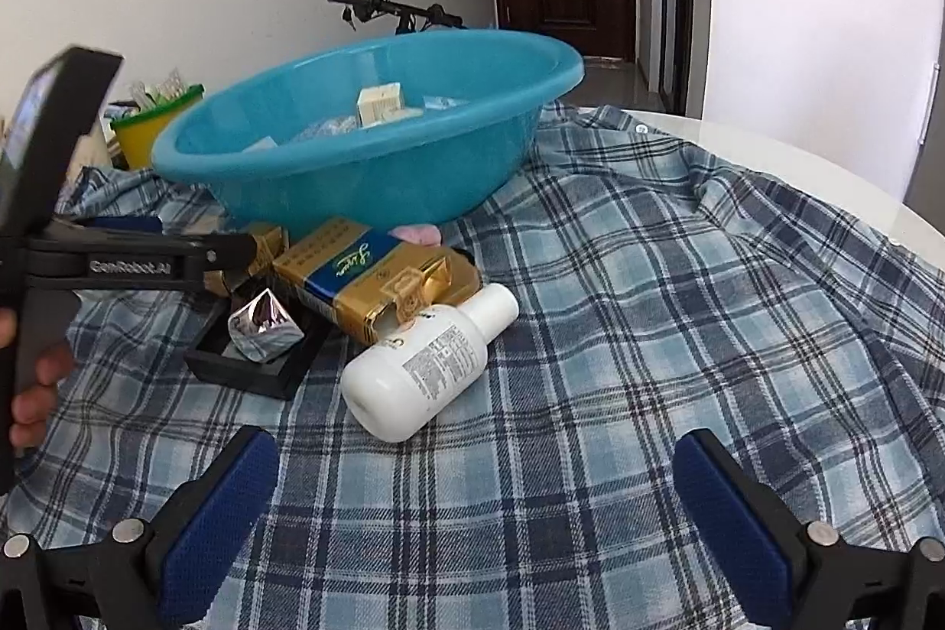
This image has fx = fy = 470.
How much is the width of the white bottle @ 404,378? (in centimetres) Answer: Looks like 3.6 cm.
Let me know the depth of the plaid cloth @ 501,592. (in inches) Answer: It's 5.5 in away.
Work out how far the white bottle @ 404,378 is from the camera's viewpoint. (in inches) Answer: The depth is 7.0 in.
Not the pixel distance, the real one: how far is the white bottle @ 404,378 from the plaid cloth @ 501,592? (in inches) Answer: About 3.5 in apart.
